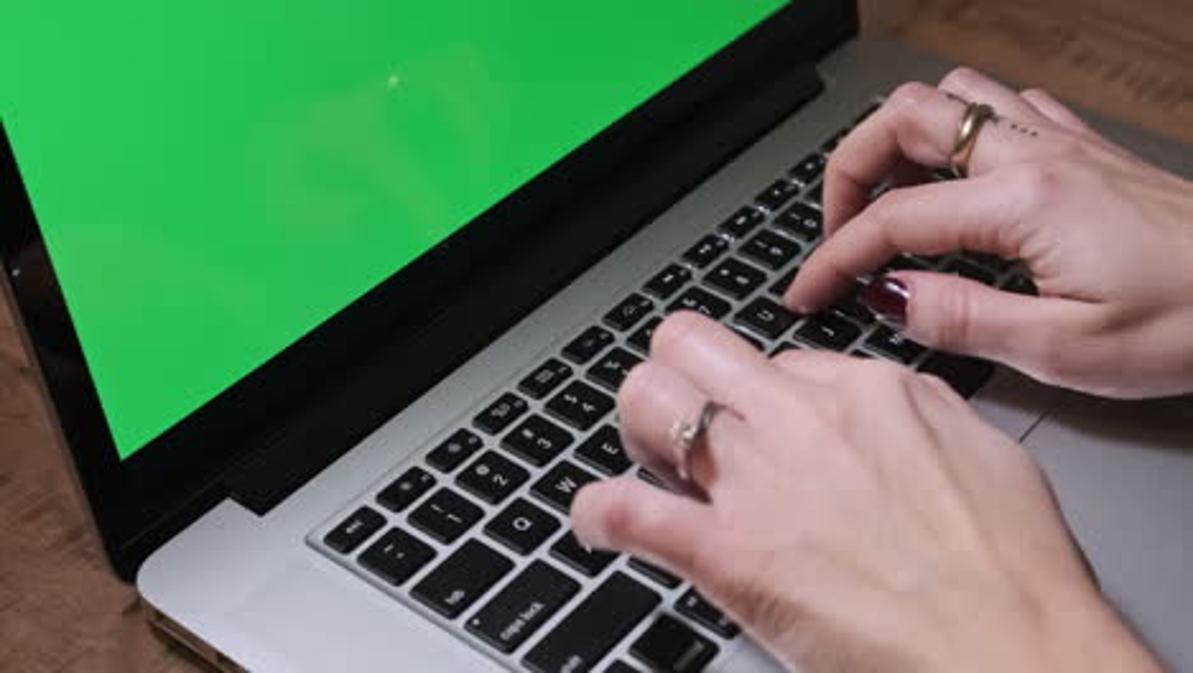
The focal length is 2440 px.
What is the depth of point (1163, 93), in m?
0.786
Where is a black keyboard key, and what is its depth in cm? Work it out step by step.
Location: (523, 607)
Endpoints: (480, 638), (564, 574)
Apparent size = √((564 - 480)² + (638 - 574)²) = 106 px
Actual size ≈ 2.5 cm
Depth = focal length × actual size / apparent size = 2440 × 2.5 / 106 = 57.5 cm
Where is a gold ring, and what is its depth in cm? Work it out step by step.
Location: (969, 136)
Endpoints: (954, 177), (982, 103)
Apparent size = √((982 - 954)² + (177 - 103)²) = 79 px
Actual size ≈ 2.1 cm
Depth = focal length × actual size / apparent size = 2440 × 2.1 / 79 = 64.9 cm
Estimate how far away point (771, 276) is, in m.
0.673
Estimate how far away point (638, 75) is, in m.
0.702
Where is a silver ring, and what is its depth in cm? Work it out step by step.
Location: (692, 437)
Endpoints: (676, 470), (709, 404)
Apparent size = √((709 - 676)² + (470 - 404)²) = 74 px
Actual size ≈ 1.7 cm
Depth = focal length × actual size / apparent size = 2440 × 1.7 / 74 = 56.1 cm
